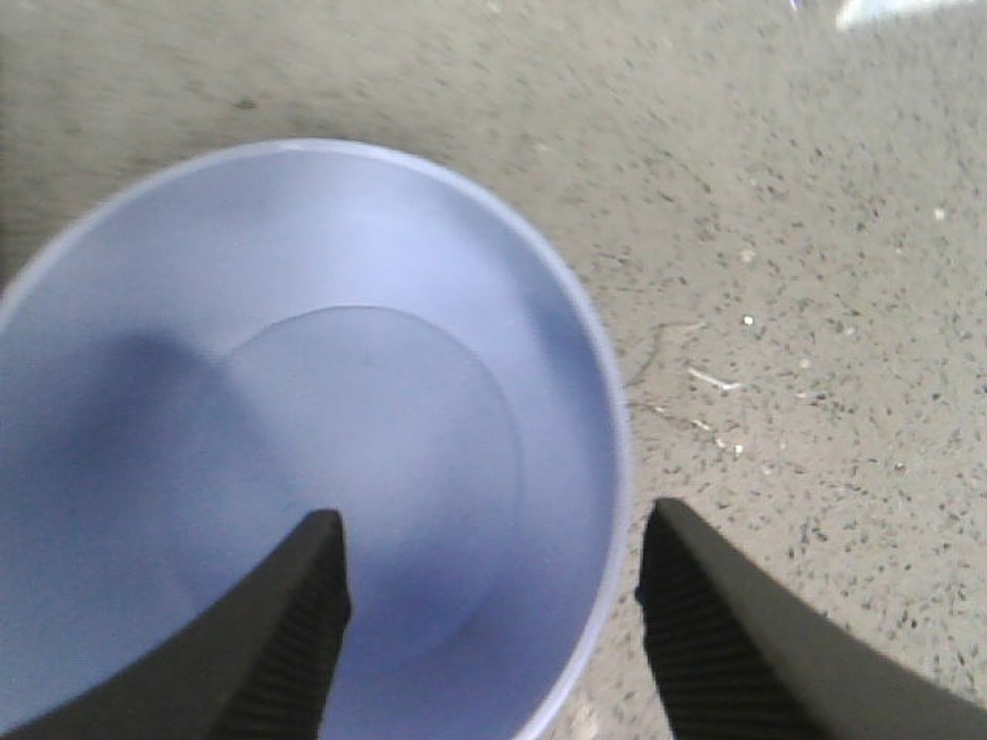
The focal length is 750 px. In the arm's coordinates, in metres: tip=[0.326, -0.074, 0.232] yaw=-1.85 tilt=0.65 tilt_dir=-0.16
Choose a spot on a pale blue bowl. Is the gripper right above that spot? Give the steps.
Pale blue bowl: pixel (295, 433)
Spot straight below the gripper: (532, 566)
Offset right in the image: about -0.070 m
Offset up in the image: about 0.041 m
Image right, in the arm's axes = (cos(yaw), sin(yaw)) = (cos(-1.85), sin(-1.85)) = (-0.276, -0.961)
Image up, in the arm's axes = (-sin(yaw), cos(yaw)) = (0.961, -0.276)
Move = offset right * image right + offset up * image up = -0.070 * (-0.276, -0.961) + 0.041 * (0.961, -0.276) = (0.059, 0.056) m
New position = tip + move = (0.326, -0.074) + (0.059, 0.056) = (0.385, -0.018) m
Distance to move = sqrt(0.059^2 + 0.056^2) = 0.081 m
Lined up (within 0.02 m)? 0.081 >= 0.02, so no
